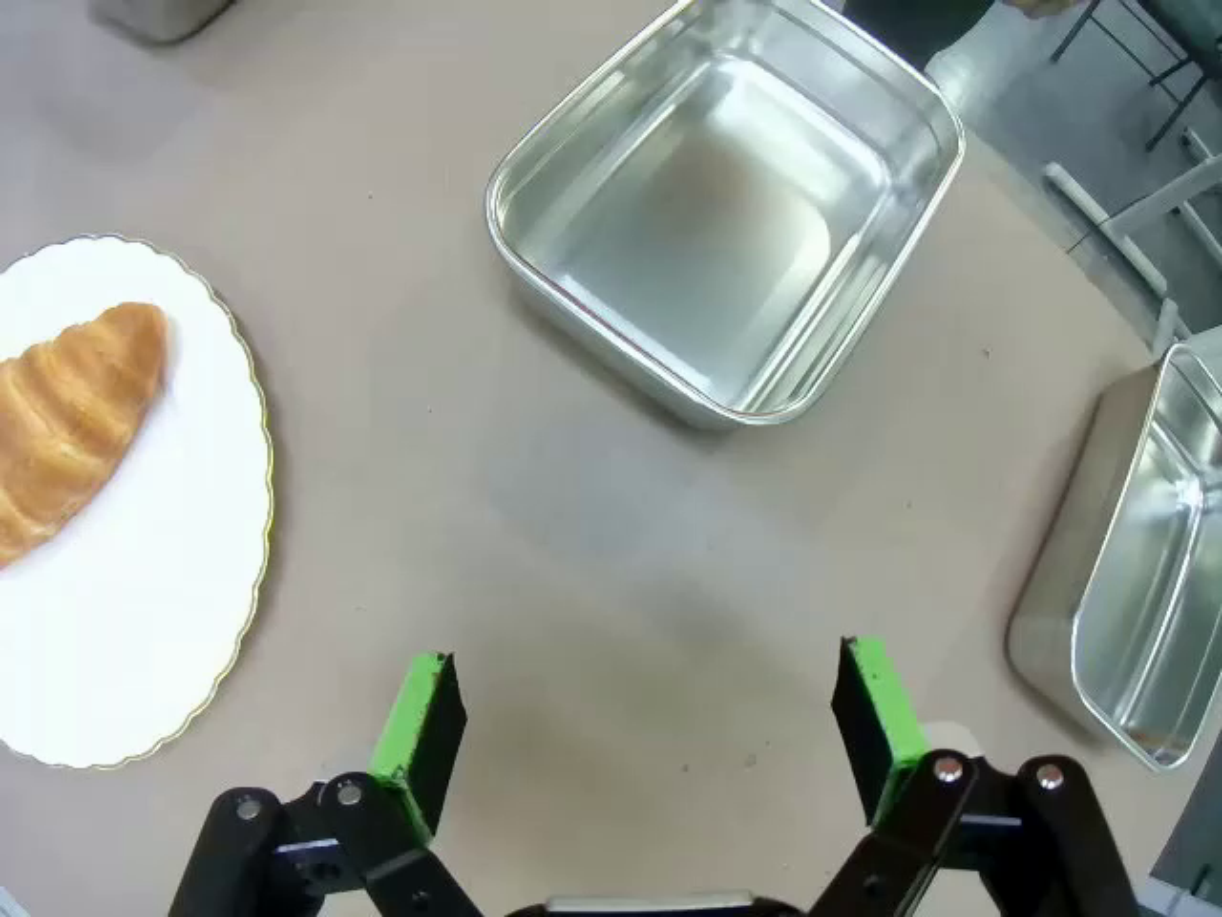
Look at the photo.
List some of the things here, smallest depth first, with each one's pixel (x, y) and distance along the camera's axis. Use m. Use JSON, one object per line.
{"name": "croissant", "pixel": [73, 404], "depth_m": 0.199}
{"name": "white plate", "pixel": [123, 627], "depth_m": 0.216}
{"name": "rectangular metal tray", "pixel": [724, 205], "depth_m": 0.276}
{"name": "rectangular metal tray", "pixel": [1117, 619], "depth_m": 0.282}

